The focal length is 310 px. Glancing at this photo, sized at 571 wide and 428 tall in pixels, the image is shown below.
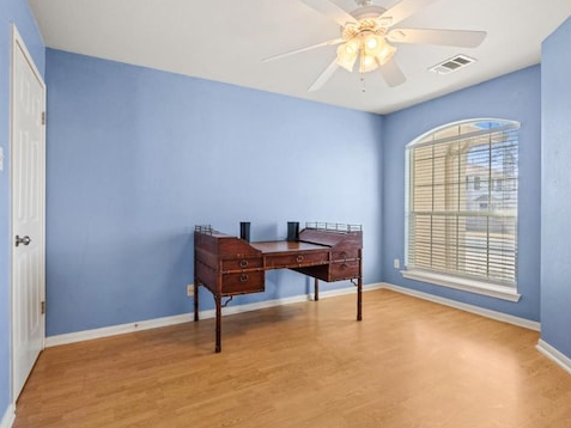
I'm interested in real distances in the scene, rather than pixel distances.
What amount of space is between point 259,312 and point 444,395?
5.93 feet

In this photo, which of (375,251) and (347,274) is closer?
(347,274)

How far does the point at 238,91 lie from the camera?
129 inches

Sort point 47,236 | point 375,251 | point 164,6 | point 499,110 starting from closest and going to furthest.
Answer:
1. point 164,6
2. point 47,236
3. point 499,110
4. point 375,251

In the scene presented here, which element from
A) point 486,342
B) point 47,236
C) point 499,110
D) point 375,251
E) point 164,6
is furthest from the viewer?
point 375,251

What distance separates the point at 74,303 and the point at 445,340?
318cm

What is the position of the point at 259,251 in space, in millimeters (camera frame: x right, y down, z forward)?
(-238, 315, 2559)

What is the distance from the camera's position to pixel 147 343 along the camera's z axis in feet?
8.01

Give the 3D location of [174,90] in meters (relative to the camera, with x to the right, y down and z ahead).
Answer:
(-1.10, -1.20, 2.87)

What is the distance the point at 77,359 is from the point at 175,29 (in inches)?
101

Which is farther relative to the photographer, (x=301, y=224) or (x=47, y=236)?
(x=301, y=224)

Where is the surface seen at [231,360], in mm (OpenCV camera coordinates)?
(-417, 1096, 2267)

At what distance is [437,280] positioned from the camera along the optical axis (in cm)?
392

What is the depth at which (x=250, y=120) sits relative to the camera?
336 cm

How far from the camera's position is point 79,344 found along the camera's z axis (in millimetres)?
2360

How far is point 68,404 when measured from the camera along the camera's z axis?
1.64m

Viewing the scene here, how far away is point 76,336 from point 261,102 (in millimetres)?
2920

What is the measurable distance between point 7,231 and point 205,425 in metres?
1.47

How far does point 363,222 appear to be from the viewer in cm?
438

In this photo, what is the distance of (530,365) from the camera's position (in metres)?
2.46

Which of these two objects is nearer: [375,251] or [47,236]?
[47,236]

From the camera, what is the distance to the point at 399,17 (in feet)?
5.75

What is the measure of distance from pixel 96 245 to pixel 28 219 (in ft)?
2.30
